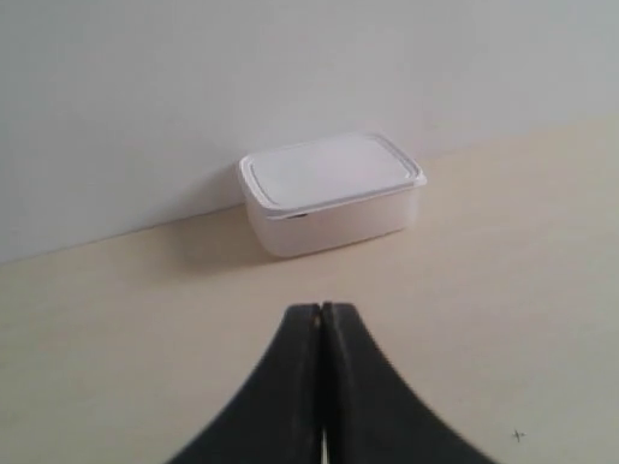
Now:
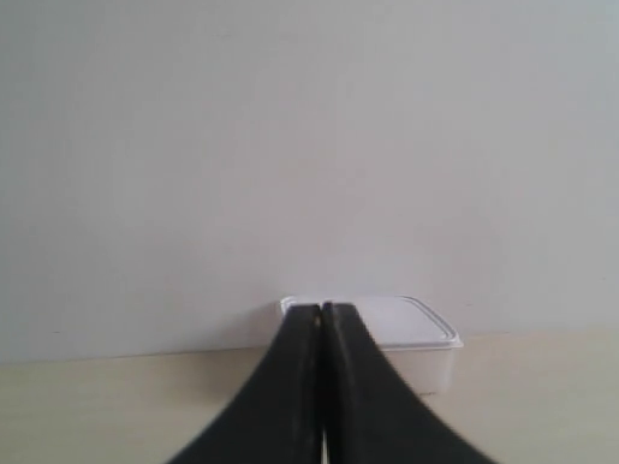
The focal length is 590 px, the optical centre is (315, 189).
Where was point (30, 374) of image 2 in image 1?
[2, 276]
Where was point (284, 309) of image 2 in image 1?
[244, 172]
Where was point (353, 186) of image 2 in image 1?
[297, 30]
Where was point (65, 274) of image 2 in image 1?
[4, 177]
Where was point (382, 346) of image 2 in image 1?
[347, 199]
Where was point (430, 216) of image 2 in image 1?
[385, 48]
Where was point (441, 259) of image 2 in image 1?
[401, 89]
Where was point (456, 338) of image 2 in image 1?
[420, 175]
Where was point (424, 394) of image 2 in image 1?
[394, 232]
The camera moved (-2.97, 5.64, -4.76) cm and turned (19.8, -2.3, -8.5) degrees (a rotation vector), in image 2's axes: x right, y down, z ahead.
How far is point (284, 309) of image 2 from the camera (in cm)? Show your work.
In image 1: (244, 172)
Lens distortion: small
Without the rotation = (244, 172) rotated by (-19.8, 2.3, 8.5) degrees = (253, 372)
Disparity in y = 372 − 309 = 63 px
Pixels from centre = 372 − 189 = 183 px
Depth = (focal length × move down − pixels from centre × move ahead) ÷ disparity = (590 × 5.64 − 183 × (-4.76)) ÷ 63 = (3327.6 − (-871.08)) ÷ 63 = 4198.68 ÷ 63 = 66.6 cm
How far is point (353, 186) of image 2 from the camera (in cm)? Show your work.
In image 1: (297, 30)
Lens distortion: small
Without the rotation = (297, 30) rotated by (-19.8, 2.3, 8.5) degrees = (329, 238)
Disparity in y = 238 − 186 = 52 px
Pixels from centre = 238 − 189 = 49 px
Depth = (focal length × move down − pixels from centre × move ahead) ÷ disparity = (590 × 5.64 − 49 × (-4.76)) ÷ 52 = (3327.6 − (-233.24)) ÷ 52 = 3560.84 ÷ 52 = 68.5 cm
